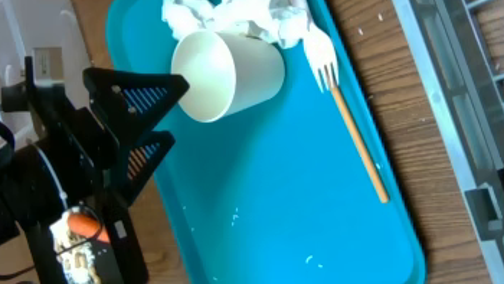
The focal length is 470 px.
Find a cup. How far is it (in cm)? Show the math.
Position in the image: (229, 65)
Edge pixels: (218, 33), (238, 111)
Span in the image = √((238 − 218)² + (111 − 33)²) = 81 px
Physical span ≈ 6.5 cm
Distance = focal length × physical span ÷ span in the image = 470 × 6.5 ÷ 81 = 37.7 cm
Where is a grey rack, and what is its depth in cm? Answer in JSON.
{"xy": [494, 160], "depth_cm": 27.9}
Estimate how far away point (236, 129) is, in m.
0.49
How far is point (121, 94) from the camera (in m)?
0.34
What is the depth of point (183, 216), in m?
0.57
